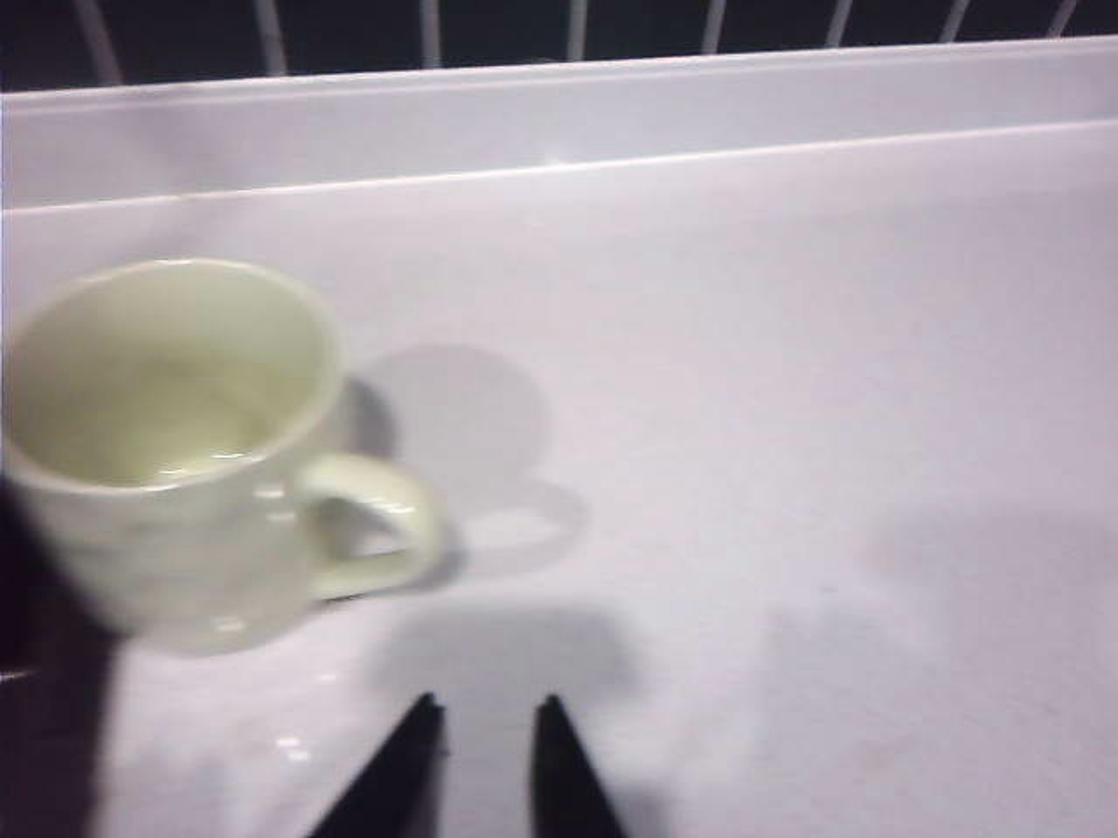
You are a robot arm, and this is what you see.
Q: Looking at the picture, what's the actual width of the mug?
A: 87 millimetres wide.
Q: Work out how far the white counter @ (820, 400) is from the camera's viewpoint.
A: 349 millimetres, roughly.
Q: If I'm looking through this camera, how far away is the mug?
A: 286 millimetres, roughly.
